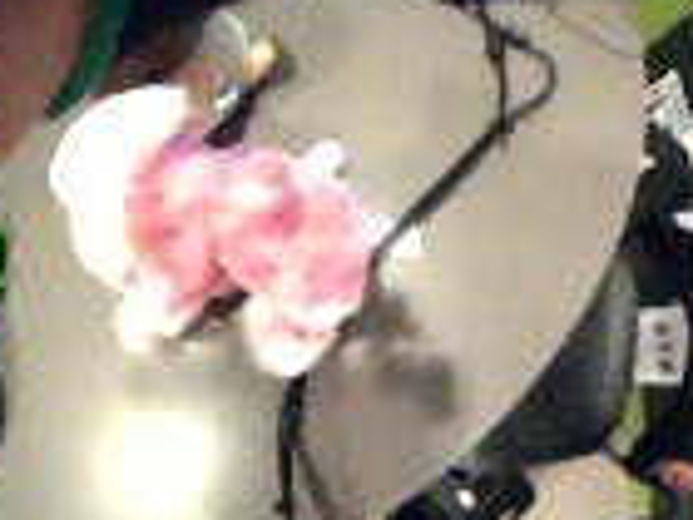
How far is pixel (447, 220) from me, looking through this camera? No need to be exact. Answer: around 28 centimeters
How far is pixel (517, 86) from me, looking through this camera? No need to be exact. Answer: around 33 centimeters
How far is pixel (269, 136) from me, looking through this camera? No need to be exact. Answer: around 31 centimeters
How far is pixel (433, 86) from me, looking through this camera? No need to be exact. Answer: around 33 centimeters
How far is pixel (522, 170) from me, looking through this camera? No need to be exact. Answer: around 30 centimeters
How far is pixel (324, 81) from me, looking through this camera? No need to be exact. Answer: around 33 centimeters
